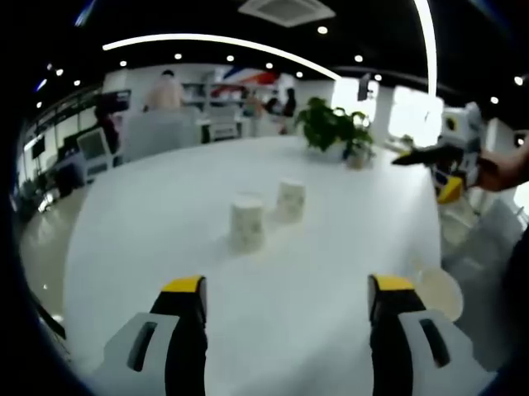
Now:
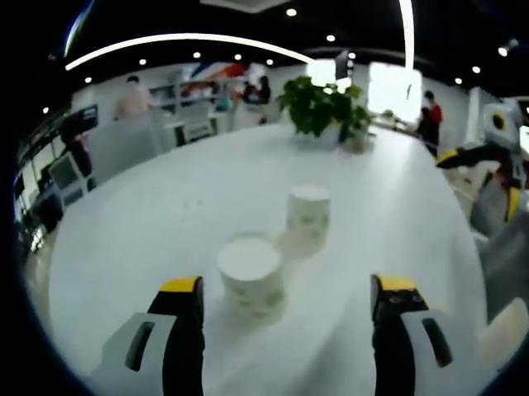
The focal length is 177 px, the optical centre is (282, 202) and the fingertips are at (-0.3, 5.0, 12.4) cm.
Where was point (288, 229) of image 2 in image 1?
[277, 205]
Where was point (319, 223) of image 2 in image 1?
[296, 202]
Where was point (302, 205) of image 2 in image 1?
[286, 187]
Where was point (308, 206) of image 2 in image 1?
[290, 189]
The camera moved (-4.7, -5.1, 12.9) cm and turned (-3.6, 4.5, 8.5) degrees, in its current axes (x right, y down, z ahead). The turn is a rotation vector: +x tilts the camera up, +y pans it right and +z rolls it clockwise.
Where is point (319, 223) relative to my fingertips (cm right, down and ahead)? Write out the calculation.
Match in image 1: (296, 202)
Lens distortion: small
Without the rotation = (296, 202) rotated by (3.6, -4.5, -8.5) degrees = (281, 190)
Parallax in x = 281 − 319 = -38 px
Pixels from centre = 281 − 282 = -1 px
Depth = (focal length × move right − pixels from centre × move ahead) ÷ parallax = (177 × (-4.7) − (-1) × 12.9) ÷ (-38) = (-831.9 − (-12.9)) ÷ (-38) = -819 ÷ (-38) = 21.6 cm
Right of the camera = (x − centre x) × depth ÷ focal length = (319 − 282) × 21.6 ÷ 177 = 4.5 cm
Down from the camera = (y − centre y) × depth ÷ focal length = (223 − 202) × 21.6 ÷ 177 = 2.6 cm
From the fingertips = (right, down, depth) − fingertips = (4.5, 2.6, 21.6) − (-0.3, 5.0, 12.4) = (4.8, -2.4, 9.2) cm
Between the fingers? no
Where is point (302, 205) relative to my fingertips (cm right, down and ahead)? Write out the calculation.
Match in image 1: (286, 187)
Lens distortion: small
Without the rotation = (286, 187) rotated by (3.6, -4.5, -8.5) degrees = (269, 176)
Parallax in x = 269 − 302 = -33 px
Pixels from centre = 269 − 282 = -13 px
Depth = (focal length × move right − pixels from centre × move ahead) ÷ parallax = (177 × (-4.7) − (-13) × 12.9) ÷ (-33) = (-831.9 − (-167.7)) ÷ (-33) = -664.2 ÷ (-33) = 20.1 cm
Right of the camera = (x − centre x) × depth ÷ focal length = (302 − 282) × 20.1 ÷ 177 = 2.3 cm
Down from the camera = (y − centre y) × depth ÷ focal length = (205 − 202) × 20.1 ÷ 177 = 0.3 cm
From the fingertips = (right, down, depth) − fingertips = (2.3, 0.3, 20.1) − (-0.3, 5.0, 12.4) = (2.6, -4.7, 7.7) cm
Between the fingers? no
